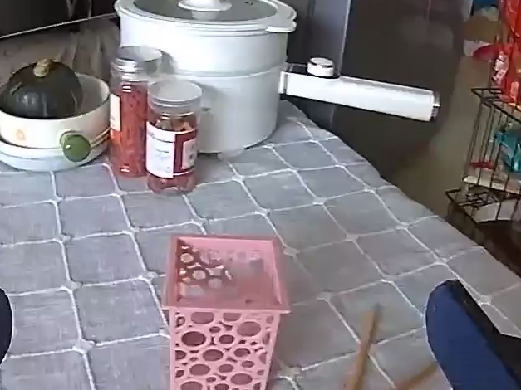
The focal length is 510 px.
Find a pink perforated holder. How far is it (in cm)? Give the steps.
Position in the image: (219, 348)
Edge pixels: (166, 316), (280, 317)
Size in pixels = sqrt((280 - 166)^2 + (317 - 316)^2) = 114 px
Physical size: about 7.0 cm
Depth = focal length * physical size / size in pixels = 510 * 7.0 / 114 = 31.3 cm
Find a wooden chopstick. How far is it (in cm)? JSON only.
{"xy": [371, 321], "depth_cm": 41.3}
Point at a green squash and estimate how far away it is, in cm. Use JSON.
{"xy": [44, 89], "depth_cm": 58.2}
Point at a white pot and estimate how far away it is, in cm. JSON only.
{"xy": [223, 40], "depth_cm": 57.5}
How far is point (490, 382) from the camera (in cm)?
7.8
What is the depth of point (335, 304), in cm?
43.6
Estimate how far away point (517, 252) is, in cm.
65.8
